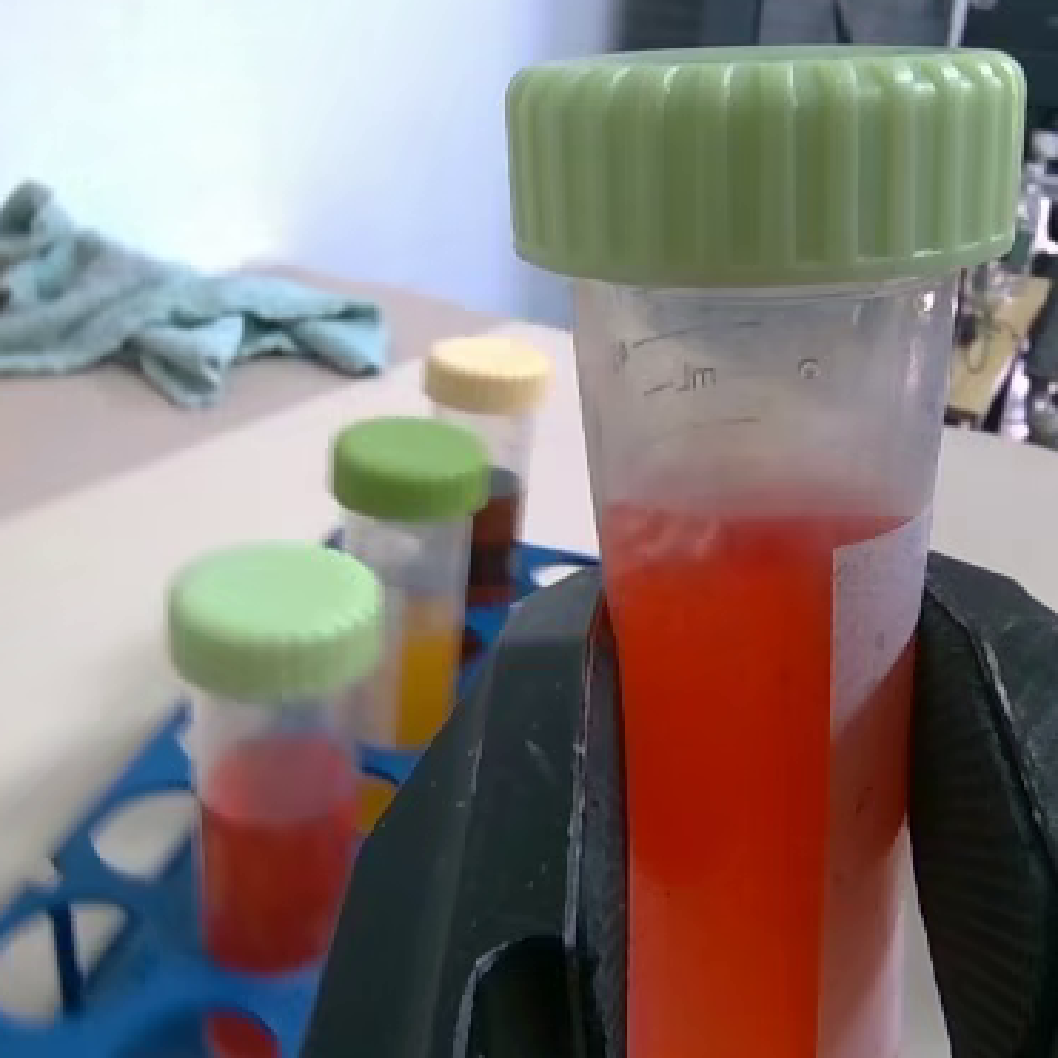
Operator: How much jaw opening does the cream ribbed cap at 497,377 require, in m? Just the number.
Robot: 0.033
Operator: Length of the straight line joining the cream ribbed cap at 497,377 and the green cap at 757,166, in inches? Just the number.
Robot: 9.5
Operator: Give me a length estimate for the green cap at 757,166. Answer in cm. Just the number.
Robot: 3.3
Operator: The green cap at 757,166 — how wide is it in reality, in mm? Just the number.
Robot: 14
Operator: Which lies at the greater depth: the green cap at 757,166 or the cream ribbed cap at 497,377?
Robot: cream ribbed cap
